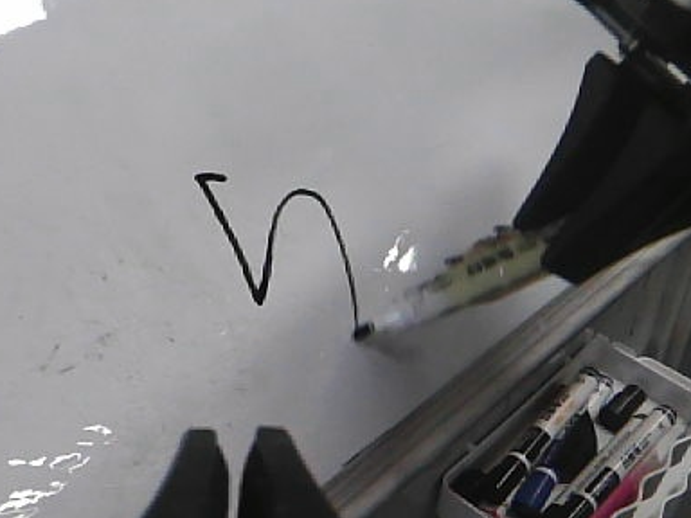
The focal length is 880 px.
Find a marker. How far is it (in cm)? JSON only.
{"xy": [504, 263], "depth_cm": 33.5}
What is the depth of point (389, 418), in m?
0.35
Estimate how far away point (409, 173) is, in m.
0.40
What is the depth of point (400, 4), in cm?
43.8
